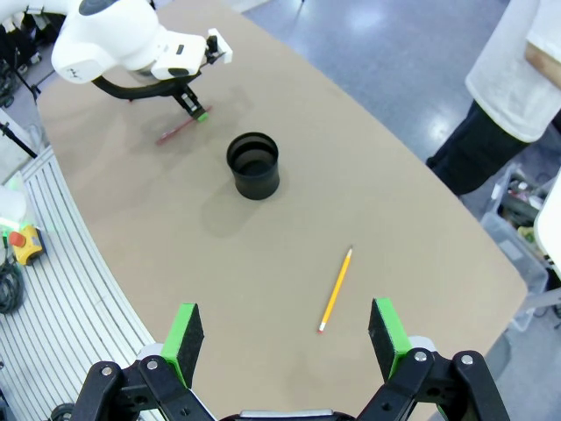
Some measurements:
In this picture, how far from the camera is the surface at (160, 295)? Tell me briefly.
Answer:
The surface at (160, 295) sits about 52.3cm away.
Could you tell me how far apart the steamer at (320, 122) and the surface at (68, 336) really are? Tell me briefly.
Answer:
I can't see the steamer here.
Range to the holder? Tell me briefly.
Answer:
About 56.2cm from the camera.
